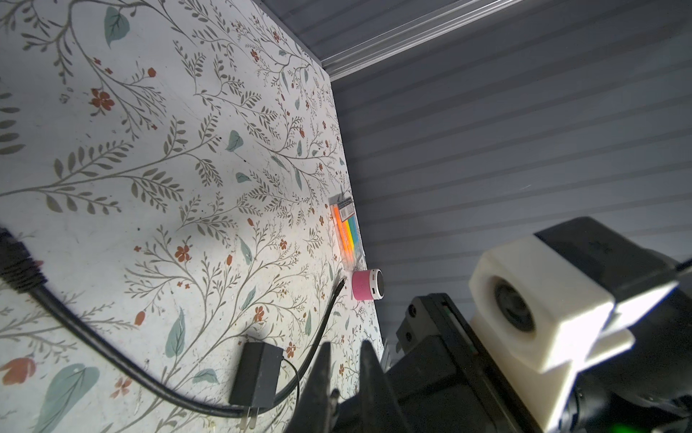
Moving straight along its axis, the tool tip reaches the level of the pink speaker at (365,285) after 342 millimetres.
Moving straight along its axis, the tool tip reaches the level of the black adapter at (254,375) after 79 millimetres.
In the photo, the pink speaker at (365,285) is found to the right of the gripper.
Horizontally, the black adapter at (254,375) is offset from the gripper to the left.
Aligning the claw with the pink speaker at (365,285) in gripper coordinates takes 47 millimetres to the right and 269 millimetres down.
